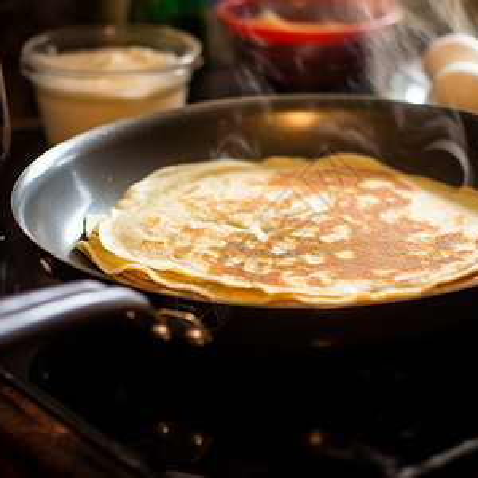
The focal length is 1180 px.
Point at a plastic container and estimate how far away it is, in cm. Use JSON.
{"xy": [107, 74], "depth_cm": 72.8}
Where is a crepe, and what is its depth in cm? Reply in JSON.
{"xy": [308, 233], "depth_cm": 59.8}
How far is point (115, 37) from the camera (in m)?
0.828
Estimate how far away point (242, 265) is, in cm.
56.6
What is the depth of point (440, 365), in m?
0.520
